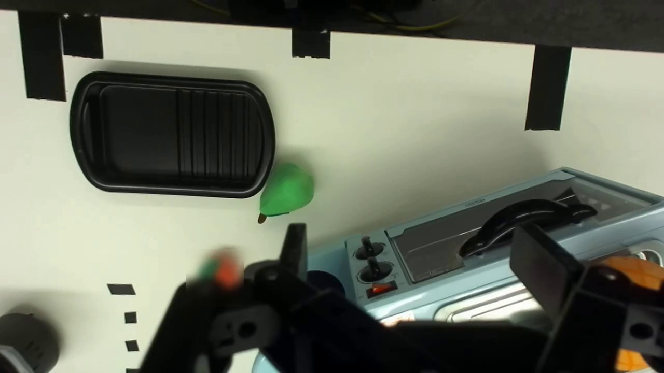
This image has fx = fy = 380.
Depth estimate for the black door handle @ x=524, y=209, please. No need to be exact.
About 15 in
I need the depth offset of the spot at pixel x=478, y=146 relative to the spot at pixel x=220, y=342, please. No need to be exact.
About 17 in
Between the black door handle @ x=524, y=209 and the black pan @ x=140, y=132, how far is it? No need to be exact.
About 19 in
Report the point-to-point distance between the spot at pixel x=220, y=342 and the red switch @ x=381, y=288. No need to be exact.
About 12 in
So how far is the green pear @ x=287, y=192 from the spot at pixel x=522, y=30? No need to be exact.
About 41 in
Is the spot at pixel x=441, y=300 less than 40 in away from where the picture was taken? Yes or no?
Yes
please estimate depth for the red switch @ x=381, y=288
No need to be exact.
About 15 in
